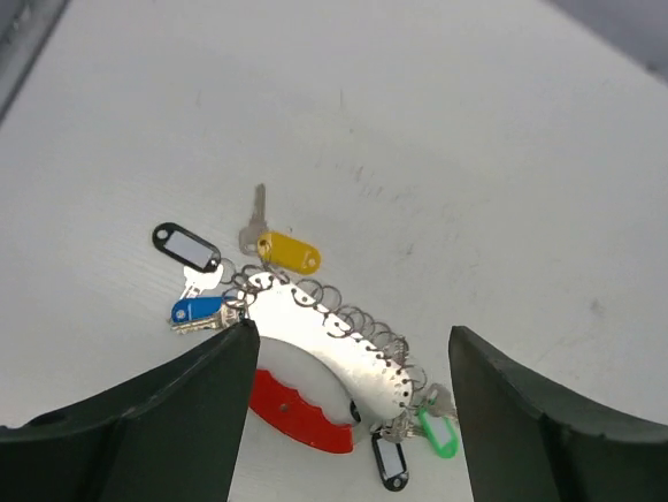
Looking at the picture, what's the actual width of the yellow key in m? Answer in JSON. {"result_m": 0.022}
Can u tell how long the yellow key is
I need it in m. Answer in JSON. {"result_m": 0.048}
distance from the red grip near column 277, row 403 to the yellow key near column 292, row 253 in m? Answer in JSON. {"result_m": 0.108}
